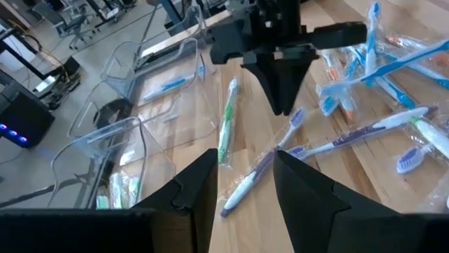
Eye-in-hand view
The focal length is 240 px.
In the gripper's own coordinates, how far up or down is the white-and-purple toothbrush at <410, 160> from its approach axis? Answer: 6.6 cm down.
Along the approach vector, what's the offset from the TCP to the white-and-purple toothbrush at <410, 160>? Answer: 12.4 cm.
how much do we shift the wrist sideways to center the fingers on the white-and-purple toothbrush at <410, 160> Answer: 18.2 cm right.
